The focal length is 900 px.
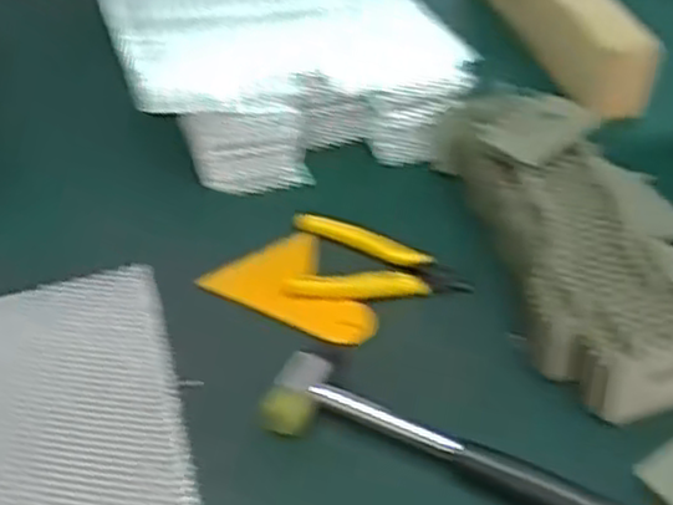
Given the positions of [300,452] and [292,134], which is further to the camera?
[292,134]

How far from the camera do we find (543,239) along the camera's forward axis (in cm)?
55.3

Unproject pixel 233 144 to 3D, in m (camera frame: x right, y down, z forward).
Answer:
(-0.076, -0.079, 0.660)

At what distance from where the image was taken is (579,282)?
530 millimetres

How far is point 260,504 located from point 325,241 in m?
0.18

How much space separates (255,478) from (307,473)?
31 millimetres

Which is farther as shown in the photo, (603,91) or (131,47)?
(603,91)

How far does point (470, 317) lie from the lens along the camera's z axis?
22.54 inches

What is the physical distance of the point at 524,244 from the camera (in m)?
0.56

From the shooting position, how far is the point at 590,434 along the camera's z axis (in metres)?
0.50

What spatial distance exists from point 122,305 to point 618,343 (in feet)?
0.97

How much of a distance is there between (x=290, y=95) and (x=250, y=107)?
33 millimetres

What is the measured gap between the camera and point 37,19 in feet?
3.36

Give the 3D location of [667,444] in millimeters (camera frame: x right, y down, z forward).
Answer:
(183, 107, 494)

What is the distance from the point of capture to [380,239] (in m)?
0.62

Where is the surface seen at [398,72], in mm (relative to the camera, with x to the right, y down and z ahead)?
(48, -139, 699)

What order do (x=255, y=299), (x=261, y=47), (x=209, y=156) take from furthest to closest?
(x=261, y=47) > (x=209, y=156) > (x=255, y=299)

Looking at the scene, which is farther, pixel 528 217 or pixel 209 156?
pixel 209 156

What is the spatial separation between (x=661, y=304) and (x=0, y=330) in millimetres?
398

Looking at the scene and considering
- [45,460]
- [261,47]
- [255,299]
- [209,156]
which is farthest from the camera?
[261,47]

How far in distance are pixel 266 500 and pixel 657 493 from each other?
217 mm

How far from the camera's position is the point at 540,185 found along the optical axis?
1.955 feet

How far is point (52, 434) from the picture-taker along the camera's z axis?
19.75 inches
